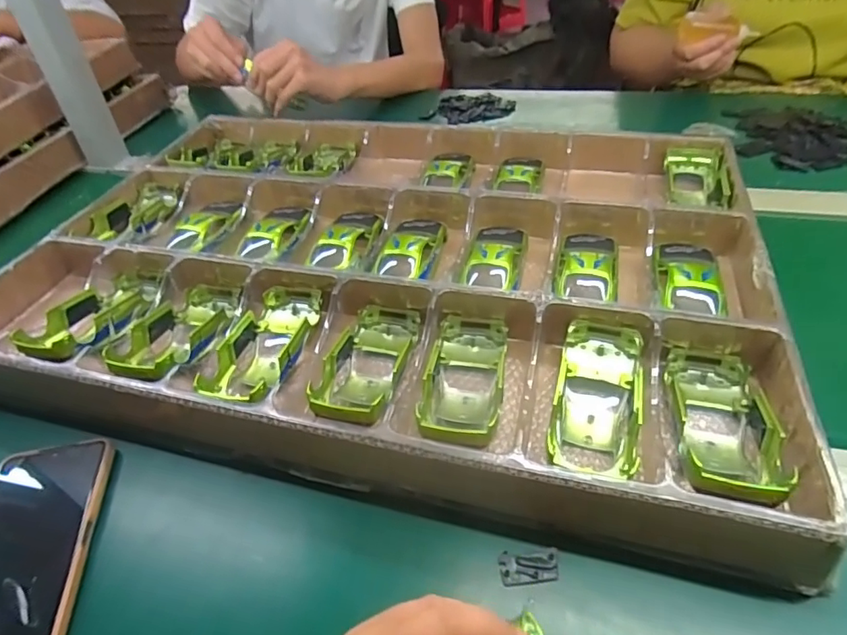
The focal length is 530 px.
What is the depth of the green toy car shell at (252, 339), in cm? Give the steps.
Endpoints: (309, 288), (222, 399)
True span ≈ 11.3 cm
Span in pixels = √((309 − 222)² + (399 − 288)²) = 141 px
Distance = focal length × true span / span in pixels = 530 × 11.3 / 141 = 42.5 cm
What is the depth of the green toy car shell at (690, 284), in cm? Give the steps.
Endpoints: (690, 244), (691, 313)
True span ≈ 5.7 cm
Span in pixels = √((691 − 690)² + (313 − 244)²) = 69 px
Distance = focal length × true span / span in pixels = 530 × 5.7 / 69 = 43.8 cm
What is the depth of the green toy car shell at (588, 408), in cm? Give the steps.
Endpoints: (611, 324), (588, 474)
True span ≈ 10.3 cm
Span in pixels = √((611 − 588)² + (474 − 324)²) = 152 px
Distance = focal length × true span / span in pixels = 530 × 10.3 / 152 = 35.9 cm
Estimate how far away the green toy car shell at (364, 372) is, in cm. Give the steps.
Endpoints: (392, 309), (336, 420)
True span ≈ 9.5 cm
Span in pixels = √((392 − 336)² + (420 − 309)²) = 124 px
Distance = focal length × true span / span in pixels = 530 × 9.5 / 124 = 40.6 cm
